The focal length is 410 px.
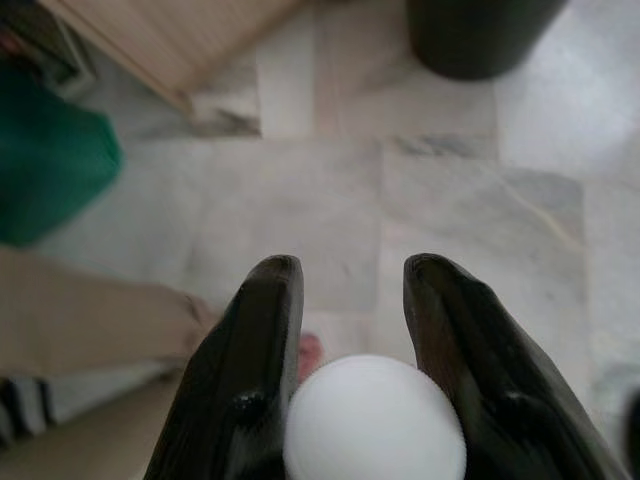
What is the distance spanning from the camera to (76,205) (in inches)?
33.42

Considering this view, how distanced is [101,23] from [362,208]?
18.87 inches

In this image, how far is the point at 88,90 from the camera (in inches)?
35.30

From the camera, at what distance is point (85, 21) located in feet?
1.77

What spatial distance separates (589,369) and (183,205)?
763 mm

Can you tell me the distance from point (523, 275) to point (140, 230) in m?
0.72

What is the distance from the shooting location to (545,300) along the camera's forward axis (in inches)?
25.23

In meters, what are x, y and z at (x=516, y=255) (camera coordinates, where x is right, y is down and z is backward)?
(0.317, 0.026, -0.662)

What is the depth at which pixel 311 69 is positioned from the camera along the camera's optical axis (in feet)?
2.68

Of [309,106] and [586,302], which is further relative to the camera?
[309,106]

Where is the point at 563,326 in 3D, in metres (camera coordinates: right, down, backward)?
(0.375, 0.136, -0.629)

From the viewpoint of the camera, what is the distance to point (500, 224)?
67.6cm

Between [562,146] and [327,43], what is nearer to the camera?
[562,146]

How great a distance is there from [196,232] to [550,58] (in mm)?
732

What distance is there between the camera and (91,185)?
83.1 cm

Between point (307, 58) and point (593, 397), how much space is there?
777 millimetres

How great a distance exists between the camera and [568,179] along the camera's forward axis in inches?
26.35

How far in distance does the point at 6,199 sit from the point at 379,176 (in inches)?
27.65

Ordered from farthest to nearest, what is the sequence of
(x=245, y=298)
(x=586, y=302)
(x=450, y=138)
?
1. (x=450, y=138)
2. (x=586, y=302)
3. (x=245, y=298)

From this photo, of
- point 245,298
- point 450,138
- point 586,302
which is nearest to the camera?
point 245,298

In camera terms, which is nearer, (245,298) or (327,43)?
(245,298)

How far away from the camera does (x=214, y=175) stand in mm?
813

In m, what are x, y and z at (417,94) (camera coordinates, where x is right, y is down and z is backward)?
(0.181, -0.277, -0.773)
